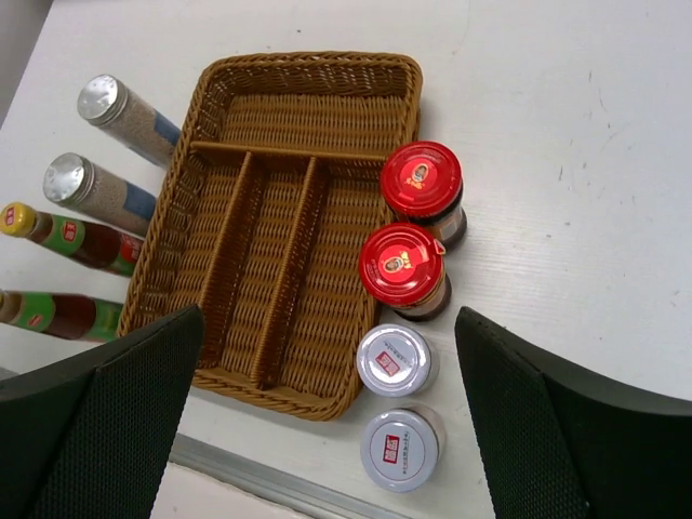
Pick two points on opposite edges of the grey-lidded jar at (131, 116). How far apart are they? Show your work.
Actual size ≈ 5.4 cm
Edges: (118, 138), (143, 99)
Size in pixels = √((143 - 118)² + (138 - 99)²) = 46 px
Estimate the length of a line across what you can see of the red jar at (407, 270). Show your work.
Actual size ≈ 6.3 cm
Edges: (385, 303), (432, 236)
Size in pixels = √((432 - 385)² + (303 - 236)²) = 82 px
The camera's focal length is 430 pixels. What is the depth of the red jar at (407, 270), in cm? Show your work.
Depth = focal length × actual size / size in pixels = 430 × 6.3 / 82 = 33.0 cm
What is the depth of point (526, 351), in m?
0.099
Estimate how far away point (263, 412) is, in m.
0.474
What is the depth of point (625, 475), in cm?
6.0
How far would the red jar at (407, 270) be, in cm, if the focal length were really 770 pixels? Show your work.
Depth = focal length × actual size / size in pixels = 770 × 6.3 / 82 = 59.2 cm
